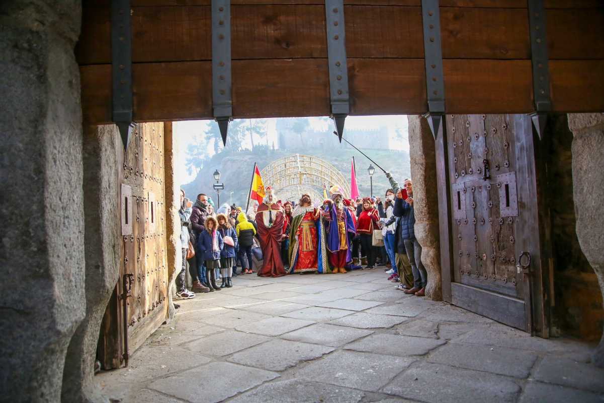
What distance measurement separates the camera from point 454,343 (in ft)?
12.0

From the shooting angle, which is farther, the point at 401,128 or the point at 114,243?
the point at 401,128

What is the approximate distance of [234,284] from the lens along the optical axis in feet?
27.0

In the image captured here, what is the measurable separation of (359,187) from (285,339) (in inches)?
1972

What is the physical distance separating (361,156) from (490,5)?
218 ft

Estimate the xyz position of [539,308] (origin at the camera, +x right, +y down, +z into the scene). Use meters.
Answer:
(2.12, 0.95, 3.76)

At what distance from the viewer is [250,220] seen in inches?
477

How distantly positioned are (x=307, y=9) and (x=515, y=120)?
265 cm

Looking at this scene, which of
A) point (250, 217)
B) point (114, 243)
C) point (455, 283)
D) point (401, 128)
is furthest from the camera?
point (401, 128)

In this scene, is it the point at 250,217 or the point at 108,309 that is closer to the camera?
the point at 108,309

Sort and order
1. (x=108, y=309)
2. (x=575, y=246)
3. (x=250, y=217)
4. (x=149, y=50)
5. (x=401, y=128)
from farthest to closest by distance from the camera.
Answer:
(x=401, y=128), (x=250, y=217), (x=575, y=246), (x=108, y=309), (x=149, y=50)

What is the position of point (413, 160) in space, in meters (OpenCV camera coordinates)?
(1.58, -0.58, 5.98)

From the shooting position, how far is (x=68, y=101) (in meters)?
2.06

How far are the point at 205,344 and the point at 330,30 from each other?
2960 mm

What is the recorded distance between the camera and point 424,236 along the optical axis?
5668 millimetres

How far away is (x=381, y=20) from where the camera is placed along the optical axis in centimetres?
238

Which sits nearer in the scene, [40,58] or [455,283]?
[40,58]

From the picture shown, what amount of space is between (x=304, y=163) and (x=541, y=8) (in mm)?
19559

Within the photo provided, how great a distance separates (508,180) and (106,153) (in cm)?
361

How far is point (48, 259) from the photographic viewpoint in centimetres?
183

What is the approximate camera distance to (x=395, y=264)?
25.3 ft

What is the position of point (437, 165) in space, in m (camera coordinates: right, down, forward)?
(1.76, -0.47, 5.46)

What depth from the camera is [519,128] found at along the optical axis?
3.96 metres
